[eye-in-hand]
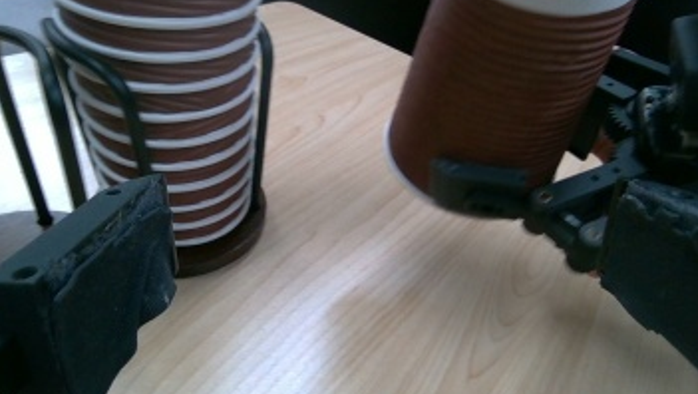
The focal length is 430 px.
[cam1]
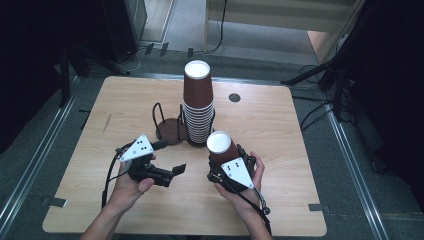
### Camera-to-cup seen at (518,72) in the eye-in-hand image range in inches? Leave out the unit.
6.6

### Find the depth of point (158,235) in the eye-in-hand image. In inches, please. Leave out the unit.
3.2

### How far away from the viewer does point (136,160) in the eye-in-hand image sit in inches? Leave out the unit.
7.5

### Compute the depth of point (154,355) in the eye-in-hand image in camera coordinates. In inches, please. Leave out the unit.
8.4

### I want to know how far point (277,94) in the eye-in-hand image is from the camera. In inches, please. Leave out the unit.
16.8

